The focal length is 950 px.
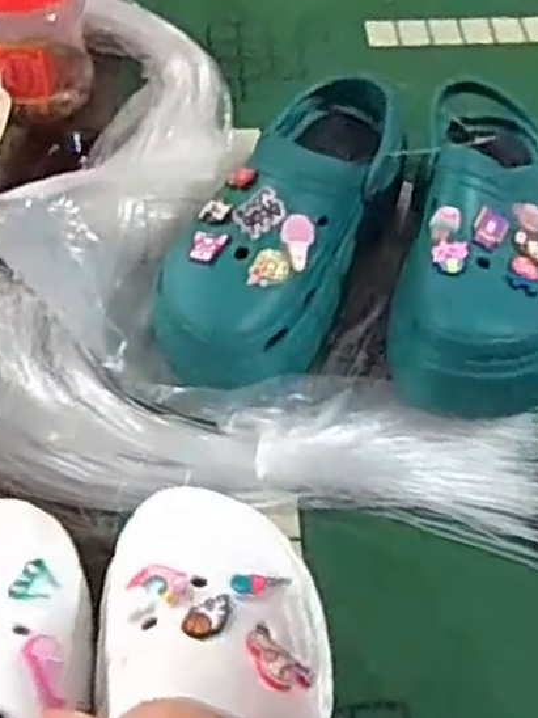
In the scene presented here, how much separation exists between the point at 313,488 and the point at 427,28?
0.50 m

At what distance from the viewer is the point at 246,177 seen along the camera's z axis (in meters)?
0.61

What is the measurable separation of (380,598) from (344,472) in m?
0.07

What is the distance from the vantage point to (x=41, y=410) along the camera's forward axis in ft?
2.04

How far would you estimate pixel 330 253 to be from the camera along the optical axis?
62.9cm

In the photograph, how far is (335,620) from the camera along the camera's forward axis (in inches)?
22.20

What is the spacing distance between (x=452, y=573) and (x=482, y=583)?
1.8 cm

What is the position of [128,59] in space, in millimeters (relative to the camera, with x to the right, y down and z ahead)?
(-126, -268, 829)

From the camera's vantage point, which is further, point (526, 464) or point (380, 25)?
point (380, 25)

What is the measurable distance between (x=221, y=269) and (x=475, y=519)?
21.6cm

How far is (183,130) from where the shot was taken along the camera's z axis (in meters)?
0.76

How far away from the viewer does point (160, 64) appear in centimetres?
79.9

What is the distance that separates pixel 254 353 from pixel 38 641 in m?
0.21

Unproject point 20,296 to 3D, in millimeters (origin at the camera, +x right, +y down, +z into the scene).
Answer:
(-171, -44, 659)

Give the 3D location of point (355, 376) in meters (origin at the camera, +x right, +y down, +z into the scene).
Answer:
(0.056, 0.010, 0.627)

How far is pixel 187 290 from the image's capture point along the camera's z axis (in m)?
0.60

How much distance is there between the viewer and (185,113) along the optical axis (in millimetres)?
775

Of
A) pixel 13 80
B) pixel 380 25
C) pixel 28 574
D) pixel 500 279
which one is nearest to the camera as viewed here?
pixel 28 574

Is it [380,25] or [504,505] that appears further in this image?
[380,25]

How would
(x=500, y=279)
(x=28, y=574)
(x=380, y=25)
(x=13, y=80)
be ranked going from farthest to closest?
(x=380, y=25) > (x=13, y=80) > (x=500, y=279) > (x=28, y=574)

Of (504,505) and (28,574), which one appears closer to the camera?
(28,574)

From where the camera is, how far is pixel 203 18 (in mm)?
884

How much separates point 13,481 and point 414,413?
0.818 ft
